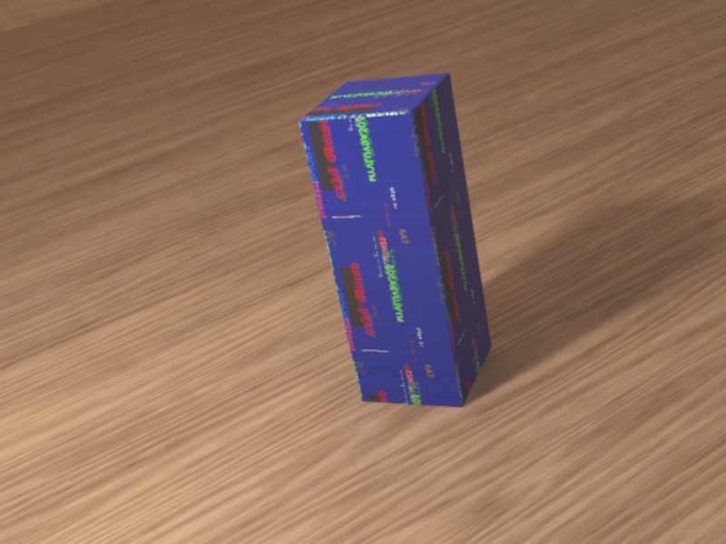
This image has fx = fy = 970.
The scene depth at the box at (400, 237) is 559 millimetres.
The scene depth at the surface at (351, 149) is 544 millimetres.
The scene depth at the surface at (416, 315) is 581 millimetres.
The scene depth at the surface at (58, 480) is 614 millimetres.
The scene depth at the surface at (73, 180) is 1201 millimetres.
The scene depth at the surface at (355, 75) is 1407 millimetres.
The camera is separated from the surface at (180, 533) by 544 millimetres.
The distance between the camera and the surface at (92, 461) comes out to 626 millimetres.
